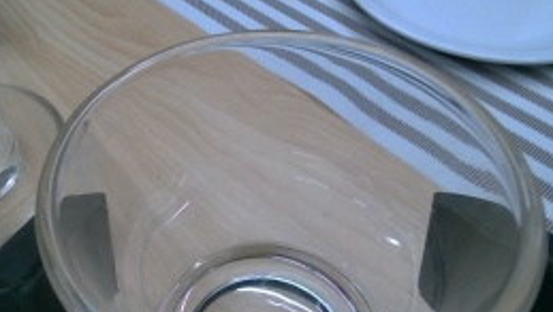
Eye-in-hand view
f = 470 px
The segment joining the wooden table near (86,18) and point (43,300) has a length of 33 cm.
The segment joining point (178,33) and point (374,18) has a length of 14 cm.
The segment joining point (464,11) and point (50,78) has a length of 30 cm.
